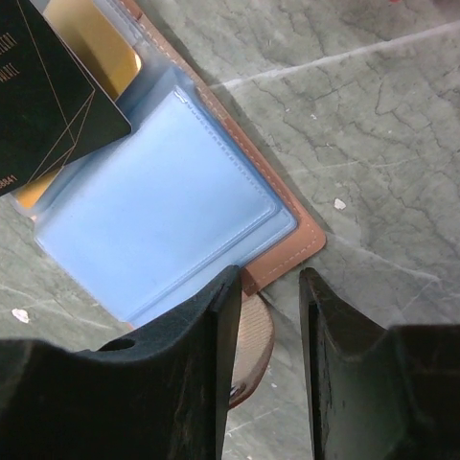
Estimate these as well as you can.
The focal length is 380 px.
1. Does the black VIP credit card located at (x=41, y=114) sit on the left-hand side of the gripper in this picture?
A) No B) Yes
B
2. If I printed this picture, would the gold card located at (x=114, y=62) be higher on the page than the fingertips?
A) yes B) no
A
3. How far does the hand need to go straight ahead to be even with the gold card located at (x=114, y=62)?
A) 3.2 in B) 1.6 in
B
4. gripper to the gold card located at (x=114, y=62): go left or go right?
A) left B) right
A
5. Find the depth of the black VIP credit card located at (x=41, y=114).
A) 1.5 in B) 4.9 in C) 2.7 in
B
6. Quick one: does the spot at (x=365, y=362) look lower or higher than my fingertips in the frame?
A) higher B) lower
B
